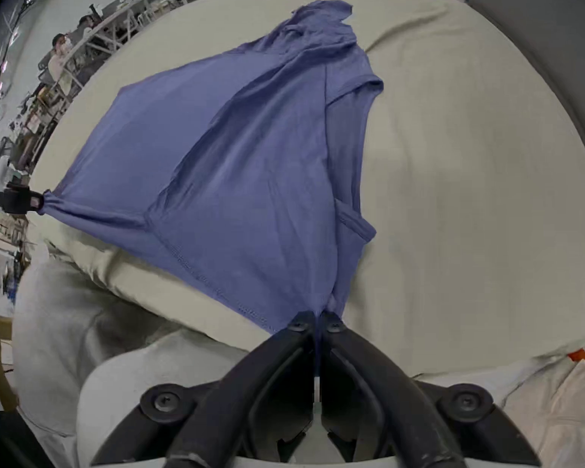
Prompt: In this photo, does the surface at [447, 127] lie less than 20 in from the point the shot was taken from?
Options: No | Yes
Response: Yes

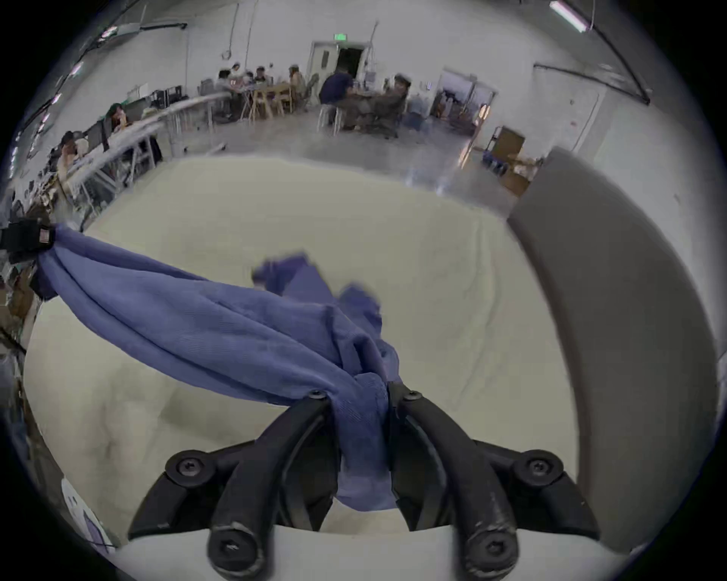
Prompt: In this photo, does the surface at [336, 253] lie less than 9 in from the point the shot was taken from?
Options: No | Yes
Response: No

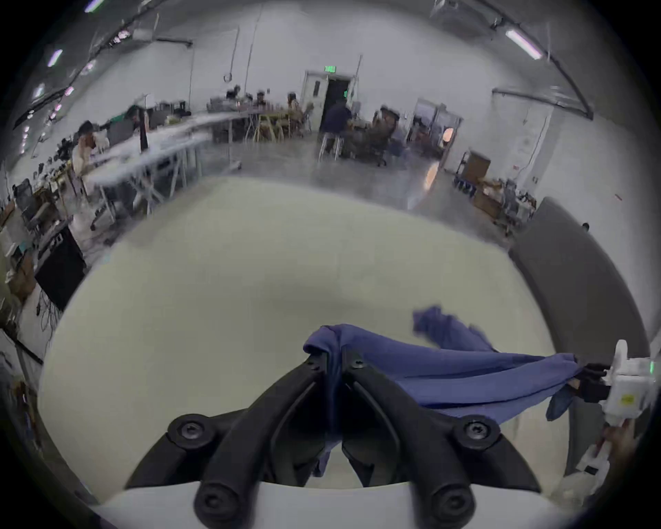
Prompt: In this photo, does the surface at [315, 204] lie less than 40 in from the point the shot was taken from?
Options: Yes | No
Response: Yes

